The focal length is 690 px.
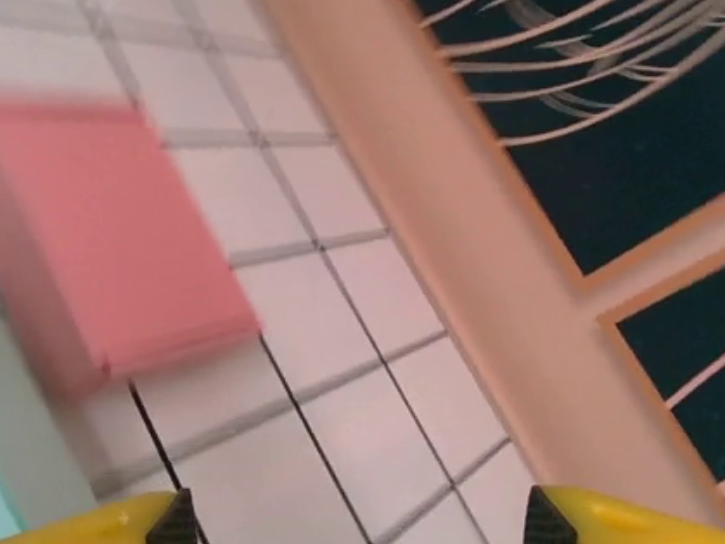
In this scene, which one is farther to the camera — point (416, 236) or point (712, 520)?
point (416, 236)

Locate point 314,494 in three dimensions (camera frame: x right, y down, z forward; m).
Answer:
(-0.028, 0.129, 0.395)

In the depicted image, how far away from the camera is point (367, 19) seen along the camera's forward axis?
630 mm

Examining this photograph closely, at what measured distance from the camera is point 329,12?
0.653 m

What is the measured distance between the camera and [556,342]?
22.42 inches

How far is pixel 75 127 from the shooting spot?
0.358m

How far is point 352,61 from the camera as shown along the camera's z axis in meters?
0.645

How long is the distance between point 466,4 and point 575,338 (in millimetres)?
292

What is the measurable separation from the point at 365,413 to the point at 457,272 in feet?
0.641

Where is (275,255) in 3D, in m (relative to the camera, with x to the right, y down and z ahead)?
(-0.061, -0.012, 0.484)

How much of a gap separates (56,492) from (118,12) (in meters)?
0.404

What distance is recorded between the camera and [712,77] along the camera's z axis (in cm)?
48.2

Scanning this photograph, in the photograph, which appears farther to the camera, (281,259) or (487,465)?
(487,465)

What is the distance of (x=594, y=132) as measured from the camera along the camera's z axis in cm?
53.2

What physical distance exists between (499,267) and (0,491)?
458mm

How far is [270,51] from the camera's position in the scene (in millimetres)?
628

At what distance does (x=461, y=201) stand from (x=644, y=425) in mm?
235

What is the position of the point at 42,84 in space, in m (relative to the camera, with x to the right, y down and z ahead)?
(-0.198, -0.116, 0.416)

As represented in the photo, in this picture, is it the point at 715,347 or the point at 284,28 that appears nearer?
the point at 715,347

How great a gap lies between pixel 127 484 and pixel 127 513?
0.870ft

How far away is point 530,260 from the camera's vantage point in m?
0.573

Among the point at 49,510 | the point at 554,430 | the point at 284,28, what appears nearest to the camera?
the point at 49,510

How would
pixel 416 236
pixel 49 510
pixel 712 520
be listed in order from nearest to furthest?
pixel 49 510, pixel 712 520, pixel 416 236
